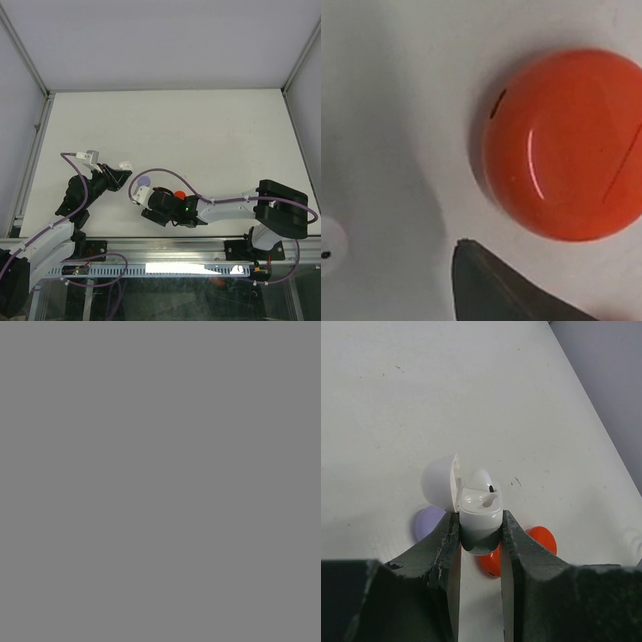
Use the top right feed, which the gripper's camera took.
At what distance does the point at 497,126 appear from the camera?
15.3cm

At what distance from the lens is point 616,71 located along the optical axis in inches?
6.23

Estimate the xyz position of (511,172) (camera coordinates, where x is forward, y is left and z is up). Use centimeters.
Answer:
(15.2, -0.7, -0.3)

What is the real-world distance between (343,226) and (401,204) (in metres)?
0.016

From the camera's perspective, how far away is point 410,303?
0.164m

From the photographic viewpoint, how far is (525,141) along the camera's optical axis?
0.150 metres

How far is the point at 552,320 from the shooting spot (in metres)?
0.097

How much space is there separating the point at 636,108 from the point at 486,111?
36mm

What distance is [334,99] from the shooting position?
5.81 inches

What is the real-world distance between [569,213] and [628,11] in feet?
0.197

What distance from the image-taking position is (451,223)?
0.165m

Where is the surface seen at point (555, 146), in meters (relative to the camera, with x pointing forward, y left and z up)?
(0.152, -0.017, 0.003)

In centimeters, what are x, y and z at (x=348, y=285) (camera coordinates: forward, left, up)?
(15.6, 3.5, -3.3)

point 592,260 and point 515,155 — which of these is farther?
point 592,260

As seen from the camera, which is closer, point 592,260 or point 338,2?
point 338,2

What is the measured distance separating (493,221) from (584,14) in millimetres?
60

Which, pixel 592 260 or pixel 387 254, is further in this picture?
pixel 592 260

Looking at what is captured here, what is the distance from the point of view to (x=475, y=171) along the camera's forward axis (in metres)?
0.166

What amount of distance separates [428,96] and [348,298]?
57 mm

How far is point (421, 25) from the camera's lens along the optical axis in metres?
0.154
